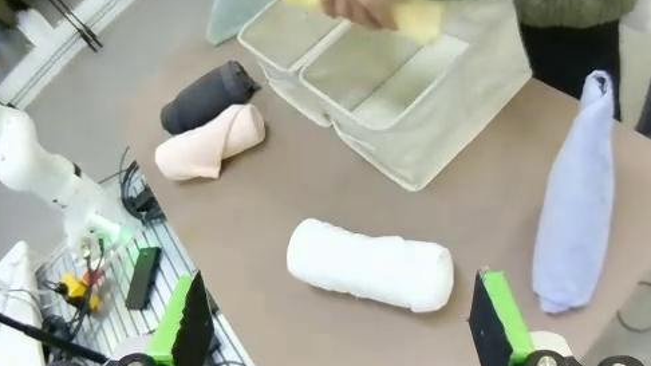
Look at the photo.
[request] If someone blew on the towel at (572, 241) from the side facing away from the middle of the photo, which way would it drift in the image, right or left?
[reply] Left.
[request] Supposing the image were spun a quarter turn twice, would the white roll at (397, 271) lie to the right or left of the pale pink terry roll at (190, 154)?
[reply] Left.
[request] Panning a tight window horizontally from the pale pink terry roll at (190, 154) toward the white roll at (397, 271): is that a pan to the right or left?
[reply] Right.
